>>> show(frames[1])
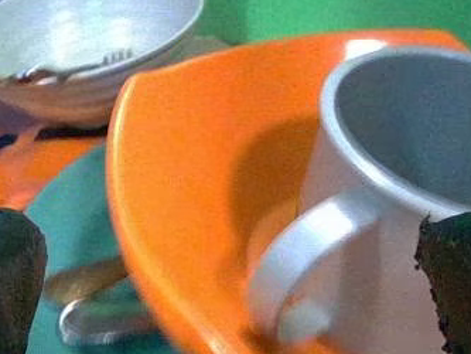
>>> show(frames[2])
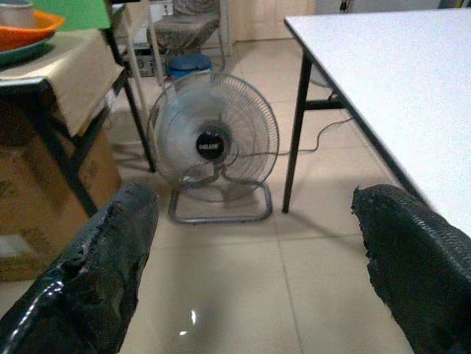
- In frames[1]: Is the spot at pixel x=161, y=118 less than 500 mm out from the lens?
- yes
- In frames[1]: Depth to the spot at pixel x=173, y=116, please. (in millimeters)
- 209 mm
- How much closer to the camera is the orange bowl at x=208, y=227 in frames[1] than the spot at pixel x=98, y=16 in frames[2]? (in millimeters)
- 547 mm
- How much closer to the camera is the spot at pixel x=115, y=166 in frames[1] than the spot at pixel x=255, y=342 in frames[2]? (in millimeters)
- 614 mm
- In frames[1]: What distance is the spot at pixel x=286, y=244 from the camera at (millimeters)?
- 163 mm
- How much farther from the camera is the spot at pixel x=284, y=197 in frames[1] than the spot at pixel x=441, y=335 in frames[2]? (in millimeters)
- 169 mm
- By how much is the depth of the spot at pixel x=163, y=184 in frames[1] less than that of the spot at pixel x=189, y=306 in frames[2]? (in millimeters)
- 672 mm
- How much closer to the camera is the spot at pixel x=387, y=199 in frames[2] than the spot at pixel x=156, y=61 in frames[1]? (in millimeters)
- 230 mm
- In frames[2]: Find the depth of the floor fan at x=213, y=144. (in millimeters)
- 912 mm
